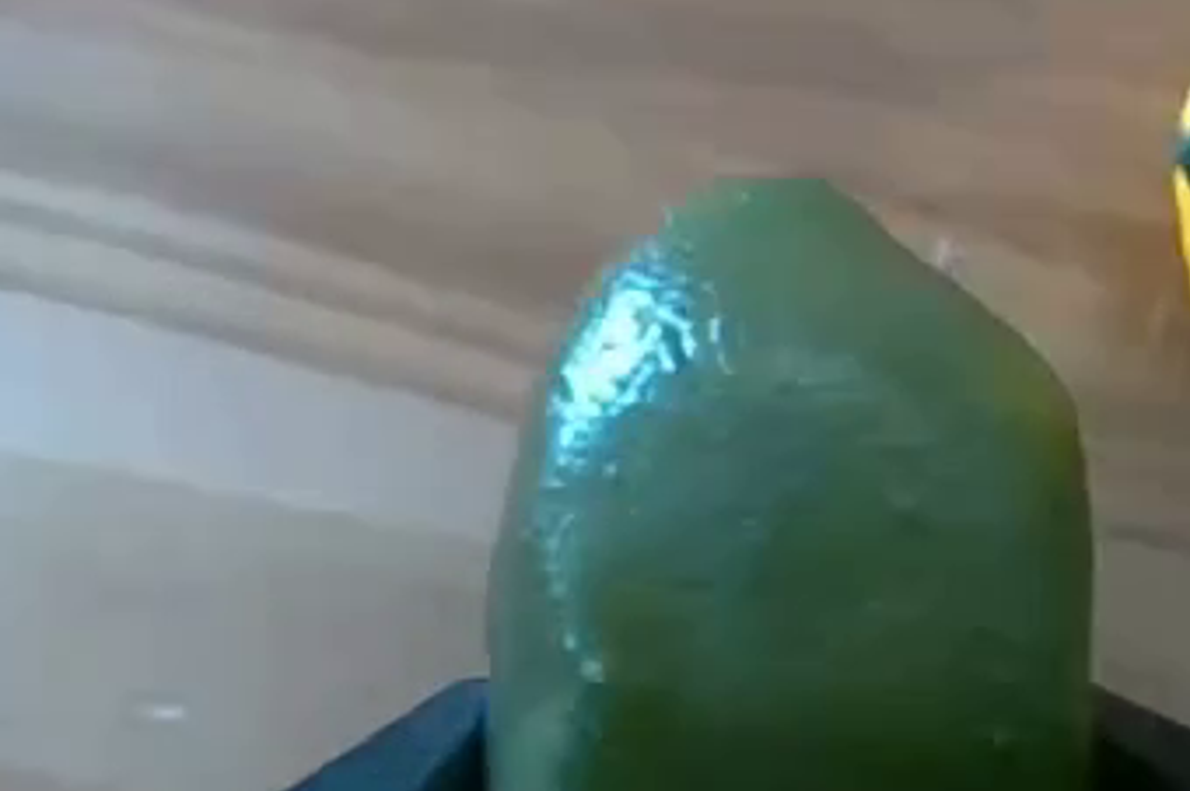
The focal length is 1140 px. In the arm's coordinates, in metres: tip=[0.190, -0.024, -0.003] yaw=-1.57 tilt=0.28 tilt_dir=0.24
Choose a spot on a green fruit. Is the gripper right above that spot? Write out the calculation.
Green fruit: pixel (792, 558)
Going straight down, the gripper lands at: (789, 725)
Offset right in the picture ≈ 0.000 m
Offset up in the picture ≈ 0.020 m
Picture right, in the arm's axes = (cos(yaw), sin(yaw)) = (cos(-1.57), sin(-1.57)) = (0.001, -1.000)
Picture up, in the arm's axes = (-sin(yaw), cos(yaw)) = (1.000, 0.001)
Move = offset right × picture right + offset up × picture up = 0.000 × (0.001, -1.000) + 0.020 × (1.000, 0.001) = (0.020, 0.000) m
Goal = tip + move = (0.190, -0.024) + (0.020, 0.000) = (0.210, -0.024) m
Length of the move = √(0.020² + 0.000²) = 0.02000 m
Lined up (within 0.02 m)? 0.02000 ≥ 0.02, so no
